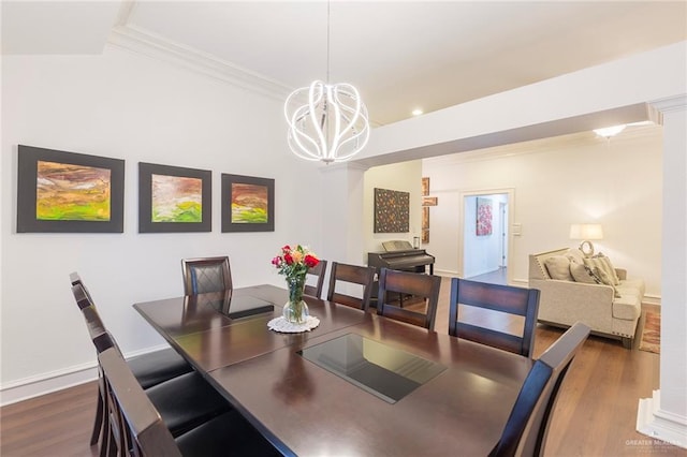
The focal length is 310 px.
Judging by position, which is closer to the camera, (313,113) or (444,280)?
(313,113)

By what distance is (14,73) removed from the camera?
90.4 inches

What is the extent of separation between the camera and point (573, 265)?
154 inches

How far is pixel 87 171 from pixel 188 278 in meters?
1.19

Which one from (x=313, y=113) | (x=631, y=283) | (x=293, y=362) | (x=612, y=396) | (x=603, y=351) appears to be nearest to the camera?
(x=293, y=362)

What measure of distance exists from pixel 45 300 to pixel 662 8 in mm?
5327

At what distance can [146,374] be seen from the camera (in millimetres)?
1771

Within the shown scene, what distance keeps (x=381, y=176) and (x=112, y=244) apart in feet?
12.9

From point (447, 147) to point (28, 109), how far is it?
355cm

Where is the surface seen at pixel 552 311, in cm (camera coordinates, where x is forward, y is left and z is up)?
(388, -258, -103)

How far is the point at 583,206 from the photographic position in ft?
19.2

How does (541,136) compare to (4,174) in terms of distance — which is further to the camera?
(541,136)

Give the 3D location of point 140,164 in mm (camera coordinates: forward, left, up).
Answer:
(2848, 1846, 580)

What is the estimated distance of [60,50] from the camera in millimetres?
2375

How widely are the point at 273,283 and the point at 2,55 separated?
2.98 m

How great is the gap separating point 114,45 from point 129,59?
134mm

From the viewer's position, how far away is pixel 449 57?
319 centimetres

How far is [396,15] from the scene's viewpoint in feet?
8.32

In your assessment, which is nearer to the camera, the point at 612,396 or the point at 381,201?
the point at 612,396

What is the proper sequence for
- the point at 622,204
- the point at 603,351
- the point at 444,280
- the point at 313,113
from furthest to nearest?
the point at 444,280
the point at 622,204
the point at 603,351
the point at 313,113

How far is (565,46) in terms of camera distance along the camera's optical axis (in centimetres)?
299

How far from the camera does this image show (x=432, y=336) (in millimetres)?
1655

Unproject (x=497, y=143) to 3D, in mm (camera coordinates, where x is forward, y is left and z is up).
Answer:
(3057, -1500, 831)
